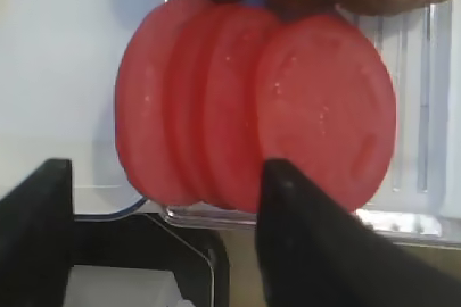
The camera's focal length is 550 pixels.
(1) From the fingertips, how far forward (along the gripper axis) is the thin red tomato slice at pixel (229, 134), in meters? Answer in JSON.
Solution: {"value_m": 0.084}
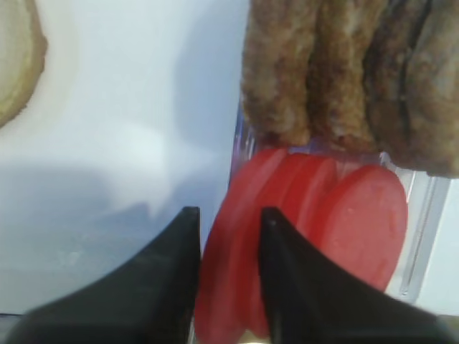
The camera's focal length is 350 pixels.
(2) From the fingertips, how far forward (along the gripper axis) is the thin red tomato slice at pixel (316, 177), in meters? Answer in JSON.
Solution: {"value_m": 0.019}
